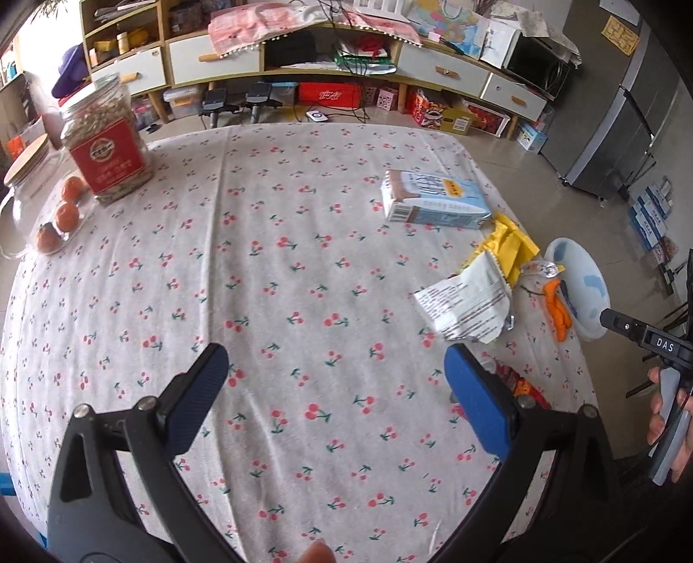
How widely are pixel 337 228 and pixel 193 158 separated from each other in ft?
0.702

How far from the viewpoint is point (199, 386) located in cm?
8.0

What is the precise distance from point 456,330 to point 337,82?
1.157m

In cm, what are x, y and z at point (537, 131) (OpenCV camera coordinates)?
(123.9, -86.1, 110.5)

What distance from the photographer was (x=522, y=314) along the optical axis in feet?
0.762

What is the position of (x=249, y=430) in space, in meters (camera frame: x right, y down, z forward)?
(-0.061, 0.111, 0.157)

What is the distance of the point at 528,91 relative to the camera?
2.854ft

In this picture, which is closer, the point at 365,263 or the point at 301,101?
the point at 365,263

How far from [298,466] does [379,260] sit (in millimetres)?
188

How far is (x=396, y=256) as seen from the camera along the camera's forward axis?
0.252 m

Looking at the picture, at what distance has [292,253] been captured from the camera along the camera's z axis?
23.9cm

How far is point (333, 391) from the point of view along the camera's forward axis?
183 millimetres

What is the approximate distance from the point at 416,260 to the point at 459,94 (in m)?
1.221

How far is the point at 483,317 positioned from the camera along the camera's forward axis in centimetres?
20.2

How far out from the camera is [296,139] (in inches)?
12.96

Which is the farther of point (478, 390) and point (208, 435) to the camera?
point (208, 435)

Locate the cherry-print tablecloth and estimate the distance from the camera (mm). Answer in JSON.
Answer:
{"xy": [277, 269], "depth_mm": 229}

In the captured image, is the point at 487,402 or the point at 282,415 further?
the point at 282,415
